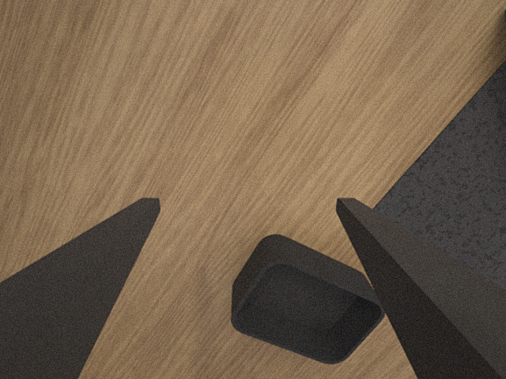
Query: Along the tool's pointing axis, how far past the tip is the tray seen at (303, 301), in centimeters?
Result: About 6.6 cm
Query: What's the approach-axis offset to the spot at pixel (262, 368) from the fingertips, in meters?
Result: About 0.066 m
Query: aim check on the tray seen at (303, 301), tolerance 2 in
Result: No
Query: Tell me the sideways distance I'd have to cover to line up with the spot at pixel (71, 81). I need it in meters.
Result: Left 0.098 m
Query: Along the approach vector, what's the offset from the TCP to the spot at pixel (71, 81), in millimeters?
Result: About 69 mm
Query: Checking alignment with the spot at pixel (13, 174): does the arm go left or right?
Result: Left
